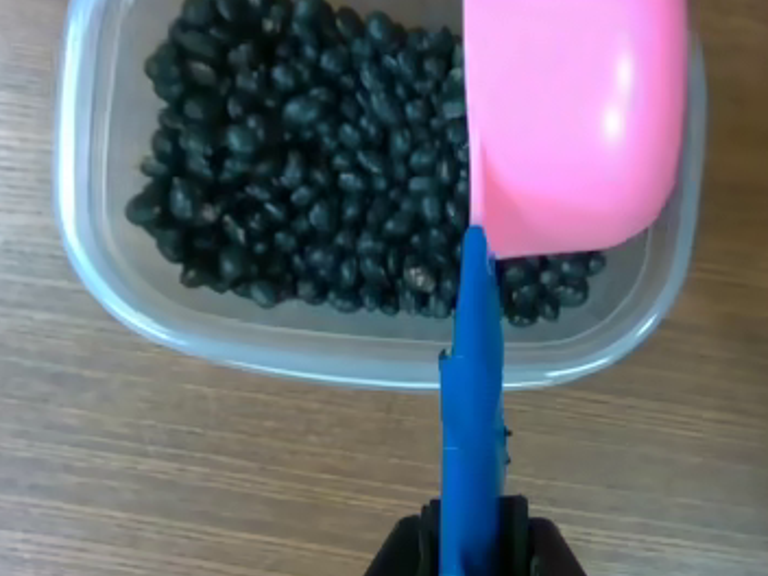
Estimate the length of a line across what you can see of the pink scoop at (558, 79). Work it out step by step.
Actual size ≈ 3.3 cm
Edge pixels: (468, 79), (684, 79)
Size in pixels = 684 - 468 = 216 px
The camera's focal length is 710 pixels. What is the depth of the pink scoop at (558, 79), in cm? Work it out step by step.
Distance = focal length × actual size / size in pixels = 710 × 3.3 / 216 = 10.8 cm
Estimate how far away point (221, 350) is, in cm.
17.7
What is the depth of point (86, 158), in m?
0.169
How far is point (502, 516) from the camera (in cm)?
8.1
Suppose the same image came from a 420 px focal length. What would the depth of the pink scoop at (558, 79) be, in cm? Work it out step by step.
Distance = focal length × actual size / size in pixels = 420 × 3.3 / 216 = 6.4 cm
